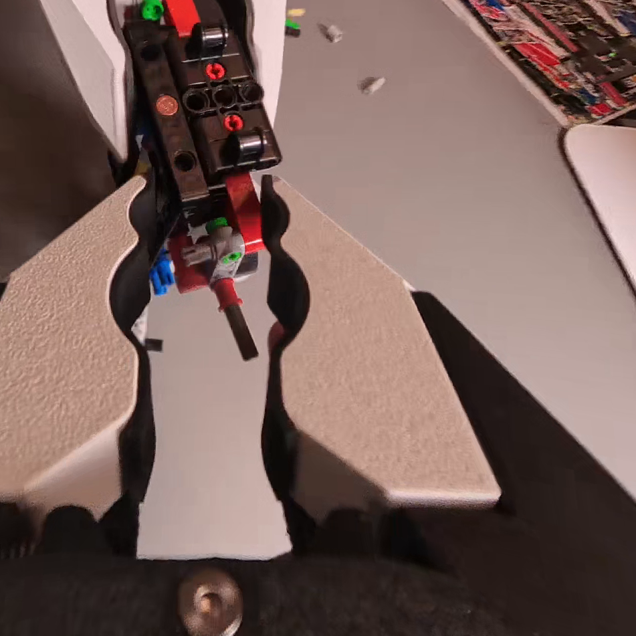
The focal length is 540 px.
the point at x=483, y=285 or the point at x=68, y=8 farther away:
point at x=483, y=285
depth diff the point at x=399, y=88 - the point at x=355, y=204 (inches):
1.9
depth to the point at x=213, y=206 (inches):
5.3
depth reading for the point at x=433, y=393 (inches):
3.2
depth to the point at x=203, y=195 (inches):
5.1
